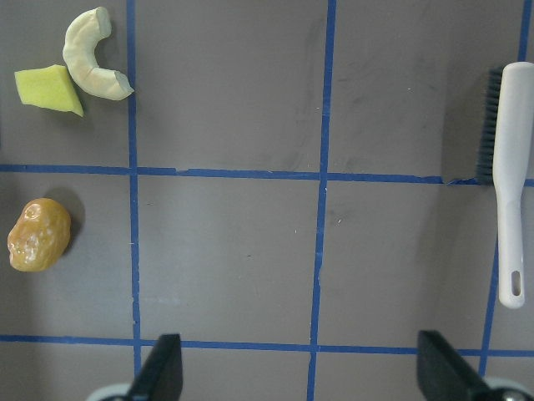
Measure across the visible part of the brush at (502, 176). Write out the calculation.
Physical span ≈ 23.0 cm
Endpoints: (498, 269), (509, 64)
Apparent span = √((509 − 498)² + (269 − 64)²) = 205 px
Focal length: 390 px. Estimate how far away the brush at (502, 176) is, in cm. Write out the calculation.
Depth = focal length × physical span ÷ apparent span = 390 × 23.0 ÷ 205 = 43.8 cm
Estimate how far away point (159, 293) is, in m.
0.525
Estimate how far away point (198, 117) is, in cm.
48.5
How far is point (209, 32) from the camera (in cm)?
46.8
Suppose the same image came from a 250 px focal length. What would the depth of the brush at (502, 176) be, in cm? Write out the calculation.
Depth = focal length × physical span ÷ apparent span = 250 × 23.0 ÷ 205 = 28.0 cm
